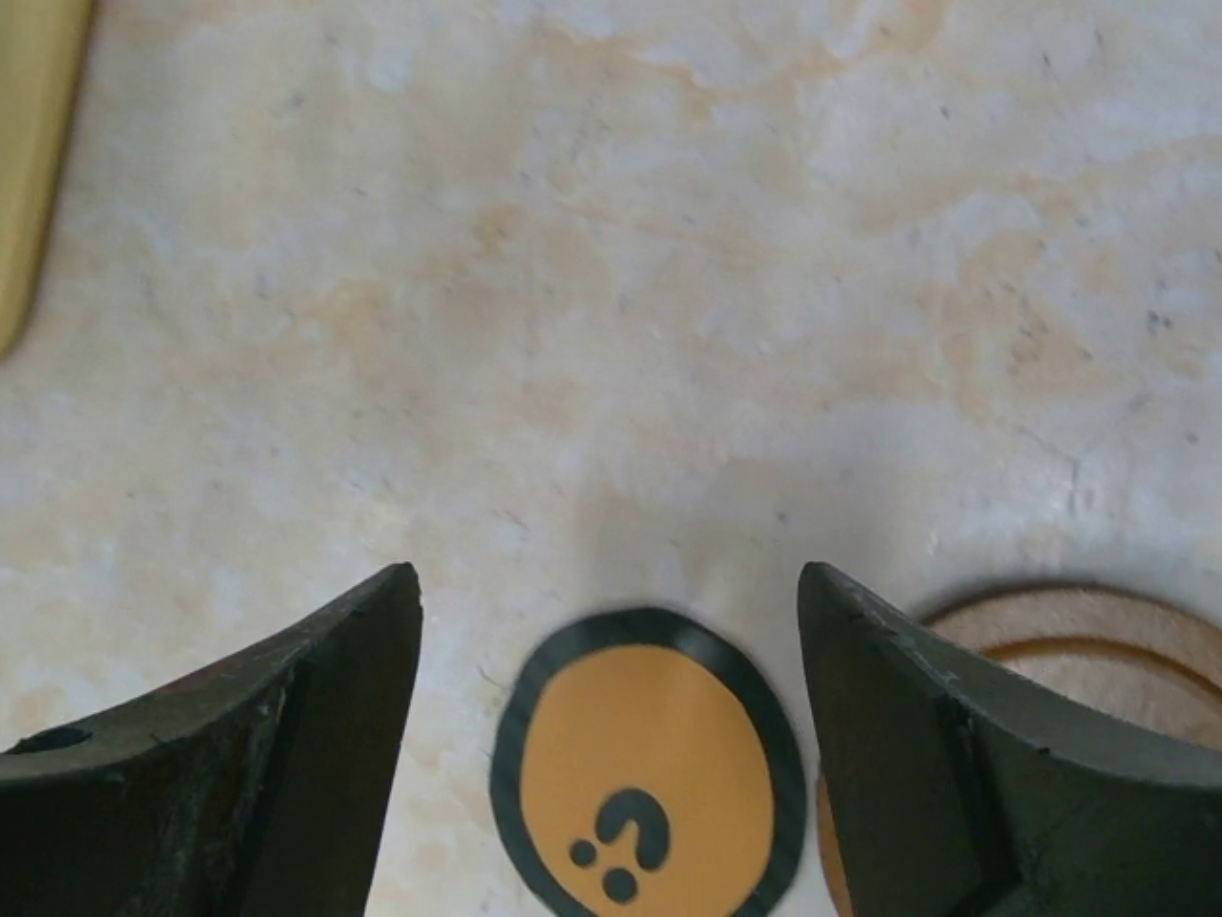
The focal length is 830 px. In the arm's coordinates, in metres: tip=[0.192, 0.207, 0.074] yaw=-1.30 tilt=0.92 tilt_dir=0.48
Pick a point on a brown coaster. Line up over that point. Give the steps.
Brown coaster: pixel (1138, 660)
Spot straight below the gripper: (676, 551)
Gap right in the image ≈ 0.103 m
Gap up in the image ≈ -0.020 m
Image right, in the arm's axes = (cos(yaw), sin(yaw)) = (cos(-1.30), sin(-1.30)) = (0.267, -0.964)
Image up, in the arm's axes = (-sin(yaw), cos(yaw)) = (0.964, 0.267)
Move = gap right × image right + gap up × image up = 0.103 × (0.267, -0.964) + (-0.020) × (0.964, 0.267) = (0.008, -0.105) m
New position = tip + move = (0.192, 0.207) + (0.008, -0.105) = (0.200, 0.102) m
Distance to move = √(0.008² + (-0.105)²) = 0.105 m
Lined up before moving (within 0.02 m)? 0.105 ≥ 0.02, so no
